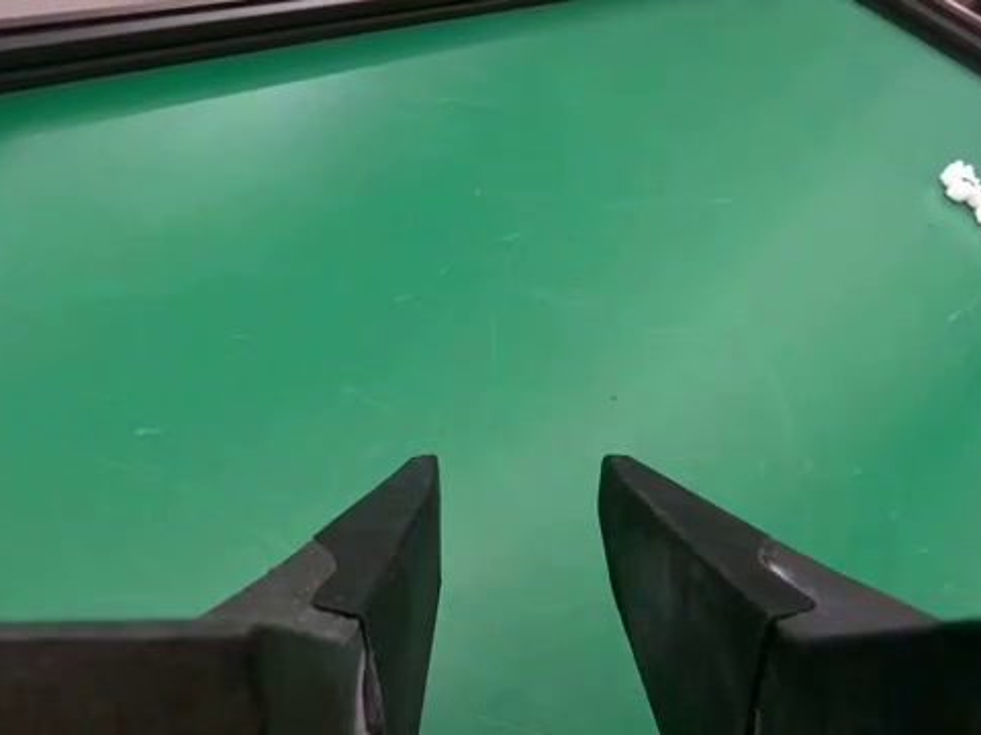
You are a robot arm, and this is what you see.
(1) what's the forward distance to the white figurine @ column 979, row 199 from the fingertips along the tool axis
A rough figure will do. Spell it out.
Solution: Thirty-two centimetres.
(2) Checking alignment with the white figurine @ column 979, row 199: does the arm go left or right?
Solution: Right.
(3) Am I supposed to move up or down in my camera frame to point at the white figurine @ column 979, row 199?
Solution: Up.
